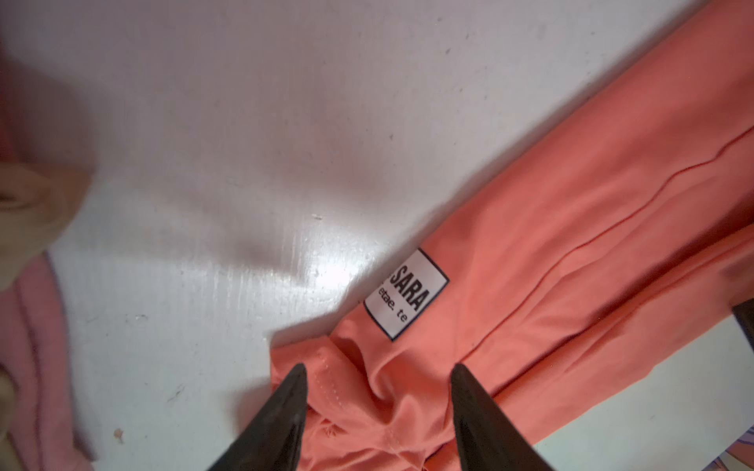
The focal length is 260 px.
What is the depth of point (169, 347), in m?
0.11
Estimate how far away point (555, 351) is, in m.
0.18
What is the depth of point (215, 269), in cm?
10.3
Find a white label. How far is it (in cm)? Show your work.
Location: (417, 282)
Endpoints: (376, 322), (436, 265)
Size in pixels = sqrt((436 - 376)^2 + (322 - 265)^2) = 83 px
Real size ≈ 3.6 cm
Depth = focal length * real size / size in pixels = 260 * 3.6 / 83 = 11.3 cm
